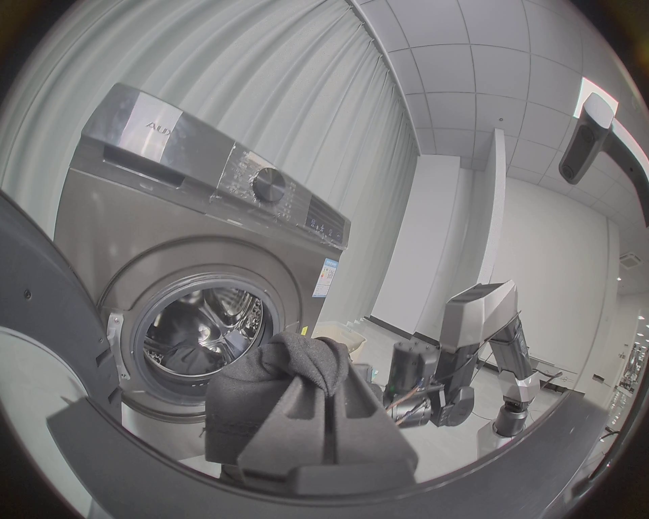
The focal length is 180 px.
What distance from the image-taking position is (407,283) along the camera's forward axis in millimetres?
2381

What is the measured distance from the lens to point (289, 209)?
33.3 cm

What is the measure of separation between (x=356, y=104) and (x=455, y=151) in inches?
78.61

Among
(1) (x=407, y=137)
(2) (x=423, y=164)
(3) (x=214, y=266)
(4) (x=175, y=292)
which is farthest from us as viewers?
(2) (x=423, y=164)

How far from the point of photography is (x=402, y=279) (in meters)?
2.419

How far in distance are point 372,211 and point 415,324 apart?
1.715m

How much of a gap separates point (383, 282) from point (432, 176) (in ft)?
6.108

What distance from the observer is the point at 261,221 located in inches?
11.77

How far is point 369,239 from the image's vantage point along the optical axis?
1868mm

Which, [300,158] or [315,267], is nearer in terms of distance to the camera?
[315,267]

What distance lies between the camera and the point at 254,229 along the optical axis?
295 millimetres

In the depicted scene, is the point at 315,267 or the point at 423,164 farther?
the point at 423,164

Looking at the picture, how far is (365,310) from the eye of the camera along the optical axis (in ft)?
7.759

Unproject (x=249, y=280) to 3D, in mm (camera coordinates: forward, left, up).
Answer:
(324, 146, -44)

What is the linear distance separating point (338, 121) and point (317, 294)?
1242mm

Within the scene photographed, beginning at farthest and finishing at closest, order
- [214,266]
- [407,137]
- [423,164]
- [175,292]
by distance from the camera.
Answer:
[423,164] > [407,137] > [214,266] > [175,292]

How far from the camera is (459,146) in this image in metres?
1.882

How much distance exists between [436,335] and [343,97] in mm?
2999

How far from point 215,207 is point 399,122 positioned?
247.2 centimetres

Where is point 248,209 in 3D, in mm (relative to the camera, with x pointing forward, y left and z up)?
(275, 126, 83)

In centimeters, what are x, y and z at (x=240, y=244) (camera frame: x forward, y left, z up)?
(29.1, 14.8, 2.4)

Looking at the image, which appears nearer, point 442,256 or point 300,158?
point 300,158

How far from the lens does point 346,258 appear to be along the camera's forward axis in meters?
1.621
